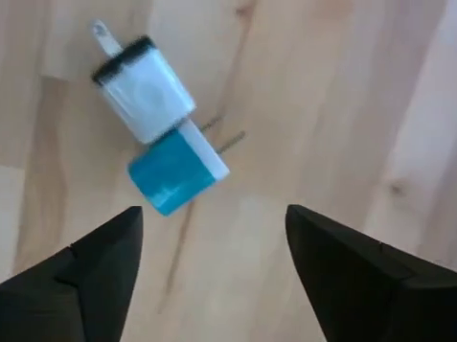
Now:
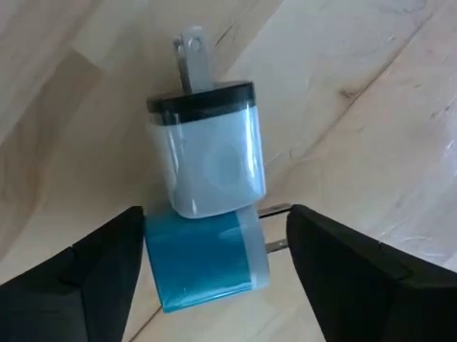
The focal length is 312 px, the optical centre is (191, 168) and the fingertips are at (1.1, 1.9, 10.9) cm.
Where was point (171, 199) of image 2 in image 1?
[133, 136]
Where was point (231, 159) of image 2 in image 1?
[153, 90]
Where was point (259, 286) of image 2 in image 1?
[222, 177]
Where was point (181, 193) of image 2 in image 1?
[136, 128]
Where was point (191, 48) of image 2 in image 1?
[96, 33]
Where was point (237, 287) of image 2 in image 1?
[204, 182]
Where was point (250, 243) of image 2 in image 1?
[198, 149]
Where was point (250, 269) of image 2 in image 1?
[207, 167]
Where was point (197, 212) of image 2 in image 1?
[151, 136]
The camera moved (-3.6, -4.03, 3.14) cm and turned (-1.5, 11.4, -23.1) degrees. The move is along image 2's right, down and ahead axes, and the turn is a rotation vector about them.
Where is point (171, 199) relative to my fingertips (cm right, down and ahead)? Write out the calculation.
Match in image 1: (133, 136)
Lens distortion: small
Corrected for the turn = (133, 136) rotated by (1.5, -11.4, 23.1) degrees = (87, 92)
Parallax in y = 92 − 199 = -107 px
Pixels from centre = 92 − 168 = -76 px
Depth = (focal length × move down − pixels from centre × move ahead) / parallax = (312 × (-4.03) − (-76) × 3.14) / (-107) = (-1257.36 − (-238.64)) / (-107) = -1018.72 / (-107) = 9.5 cm
Right of the camera = (x − centre x) × depth / focal length = (171 − 191) × 9.5 / 312 = -0.6 cm
Down from the camera = (y − centre y) × depth / focal length = (199 − 168) × 9.5 / 312 = 0.9 cm
From the fingertips = (right, down, depth) − fingertips = (-0.6, 0.9, 9.5) − (1.1, 1.9, 10.9) = (-1.7, -1.0, -1.4) cm
Would the fingertips close on that exact spot? maybe
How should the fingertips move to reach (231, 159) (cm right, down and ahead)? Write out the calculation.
Match in image 1: (153, 90)
Lens distortion: small
Corrected for the turn = (153, 90) rotated by (1.5, -11.4, 23.1) degrees = (126, 57)
Parallax in x = 126 − 231 = -105 px
Pixels from centre = 126 − 191 = -65 px
Depth = (focal length × move right − pixels from centre × move ahead) / parallax = (312 × (-3.6) − (-65) × 3.14) / (-105) = (-1123.2 − (-204.1)) / (-105) = -919.1 / (-105) = 8.8 cm
Right of the camera = (x − centre x) × depth / focal length = (231 − 191) × 8.8 / 312 = 1.1 cm
Down from the camera = (y − centre y) × depth / focal length = (159 − 168) × 8.8 / 312 = -0.3 cm
From the fingertips = (right, down, depth) − fingertips = (1.1, -0.3, 8.8) − (1.1, 1.9, 10.9) = (0.0, -2.2, -2.1) cm
Would the fingertips close on that exact spot? no
